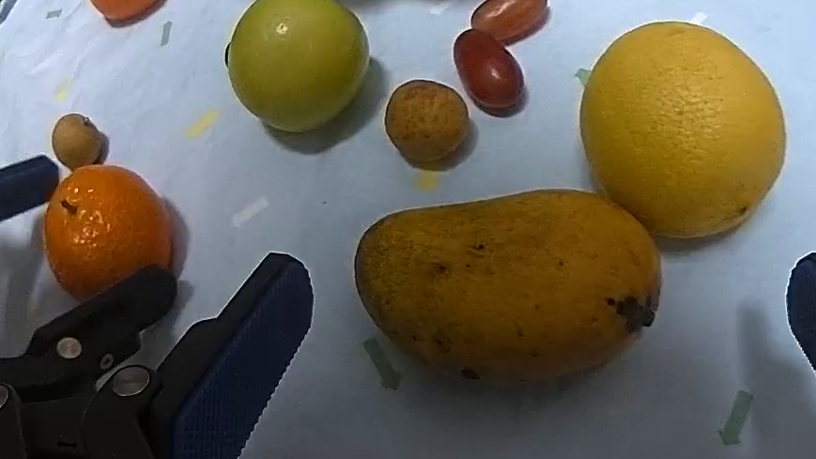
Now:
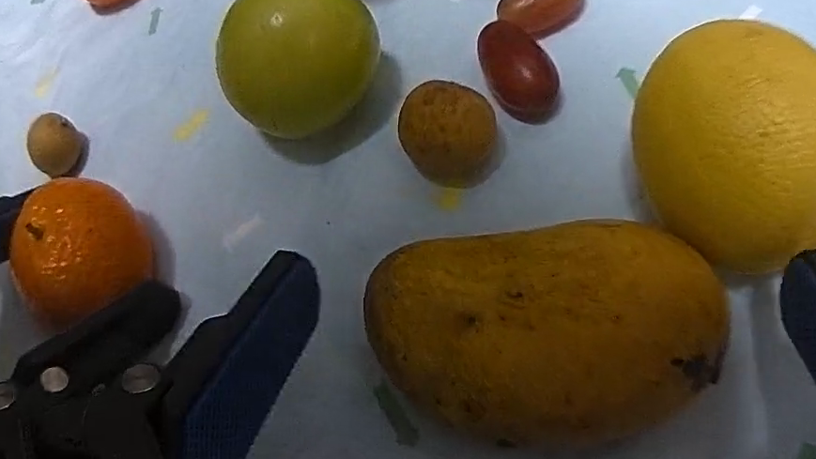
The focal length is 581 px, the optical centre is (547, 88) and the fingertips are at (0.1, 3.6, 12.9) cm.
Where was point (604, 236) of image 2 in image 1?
[552, 200]
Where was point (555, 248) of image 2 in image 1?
[512, 209]
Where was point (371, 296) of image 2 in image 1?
[361, 256]
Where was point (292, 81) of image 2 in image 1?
[294, 82]
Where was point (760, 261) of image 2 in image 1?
[683, 222]
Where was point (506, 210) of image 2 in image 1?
[476, 188]
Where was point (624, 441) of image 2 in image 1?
[574, 377]
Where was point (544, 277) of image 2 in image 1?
[501, 232]
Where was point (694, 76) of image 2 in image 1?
[626, 68]
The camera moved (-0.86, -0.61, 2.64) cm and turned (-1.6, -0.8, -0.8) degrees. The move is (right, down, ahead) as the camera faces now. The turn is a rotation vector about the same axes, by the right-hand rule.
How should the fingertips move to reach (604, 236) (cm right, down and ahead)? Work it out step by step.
Same point in image 1: (552, 200)
Lens distortion: small
Without the rotation = (552, 200) rotated by (1.6, 0.8, 0.8) degrees = (559, 183)
Shift in y = 183 - 236 = -53 px
Pixels from centre = 183 - 88 = 95 px
Depth = (focal length * move down - pixels from centre * move ahead) / shift = (581 * (-0.61) - 95 * 2.64) / (-53) = (-354.41 - 250.8) / (-53) = -605.21 / (-53) = 11.4 cm
Right of the camera = (x - centre x) * depth / focal length = (604 - 547) * 11.4 / 581 = 1.1 cm
Down from the camera = (y - centre y) * depth / focal length = (236 - 88) * 11.4 / 581 = 2.9 cm
Offset = (right, down, depth) - fingertips = (1.1, 2.9, 11.4) - (0.1, 3.6, 12.9) = (1.0, -0.7, -1.5) cm
Between the fingers? maybe
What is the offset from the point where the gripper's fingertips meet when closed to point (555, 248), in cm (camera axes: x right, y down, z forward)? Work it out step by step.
Same point in image 1: (512, 209)
Lens distortion: small
Without the rotation = (512, 209) rotated by (1.6, 0.8, 0.8) degrees = (519, 192)
Shift in y = 192 - 248 = -56 px
Pixels from centre = 192 - 88 = 104 px
Depth = (focal length * move down - pixels from centre * move ahead) / shift = (581 * (-0.61) - 104 * 2.64) / (-56) = (-354.41 - 274.56) / (-56) = -628.97 / (-56) = 11.2 cm
Right of the camera = (x - centre x) * depth / focal length = (555 - 547) * 11.2 / 581 = 0.2 cm
Down from the camera = (y - centre y) * depth / focal length = (248 - 88) * 11.2 / 581 = 3.1 cm
Offset = (right, down, depth) - fingertips = (0.2, 3.1, 11.2) - (0.1, 3.6, 12.9) = (0.1, -0.5, -1.7) cm
Between the fingers? yes
